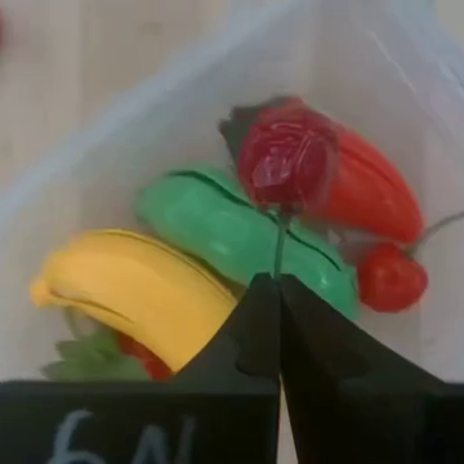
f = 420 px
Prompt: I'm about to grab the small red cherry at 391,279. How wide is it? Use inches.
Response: Maybe 0.9 in.

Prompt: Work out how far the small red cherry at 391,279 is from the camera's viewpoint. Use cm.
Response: I'd say 14.4 cm.

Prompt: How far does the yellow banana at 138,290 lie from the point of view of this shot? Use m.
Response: 0.133 m from the camera.

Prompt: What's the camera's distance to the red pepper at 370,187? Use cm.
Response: It's roughly 13.8 cm from the lens.

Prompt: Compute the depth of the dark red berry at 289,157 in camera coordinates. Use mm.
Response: Looks like 128 mm.

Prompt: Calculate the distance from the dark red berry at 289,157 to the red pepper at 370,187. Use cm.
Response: Approximately 3.2 cm.

